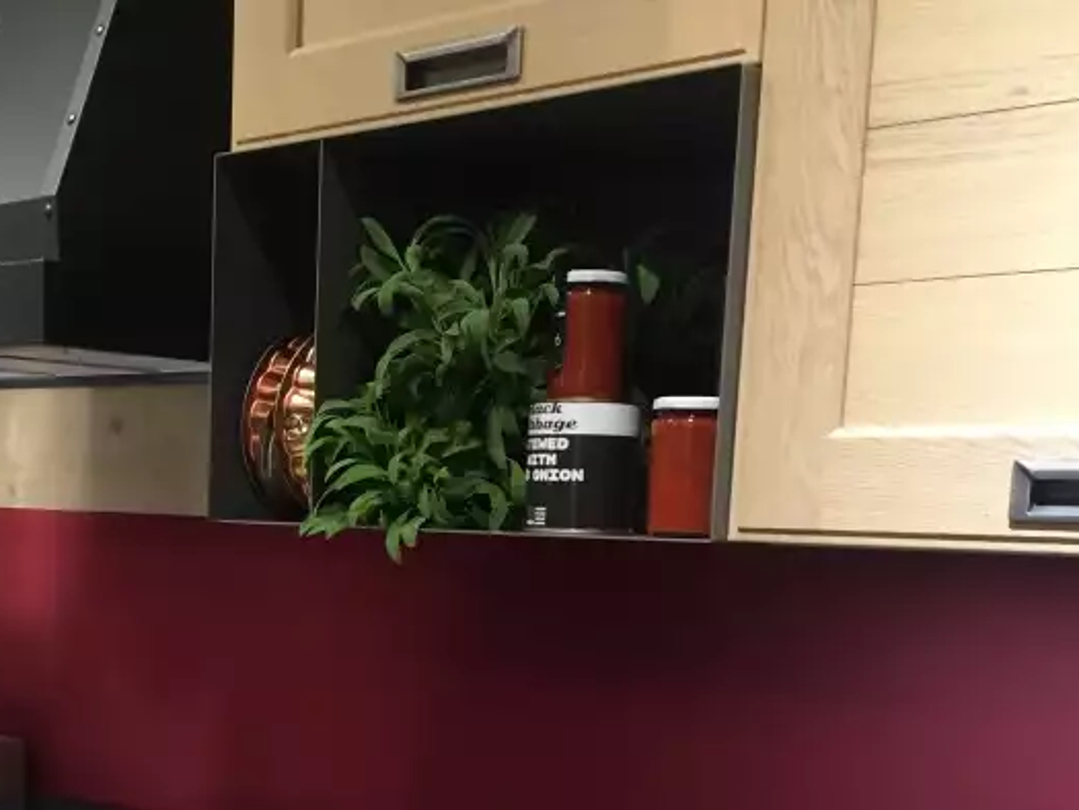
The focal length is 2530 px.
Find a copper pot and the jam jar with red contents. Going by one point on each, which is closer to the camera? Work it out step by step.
Copper pot: pixel (280, 424), depth: about 249.9 cm
Jam jar with red contents: pixel (683, 465), depth: about 221.6 cm
Comparison: 221.6 < 249.9
Answer: jam jar with red contents
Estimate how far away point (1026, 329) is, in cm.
199.9
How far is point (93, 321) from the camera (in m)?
2.564
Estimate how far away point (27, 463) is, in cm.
318.6
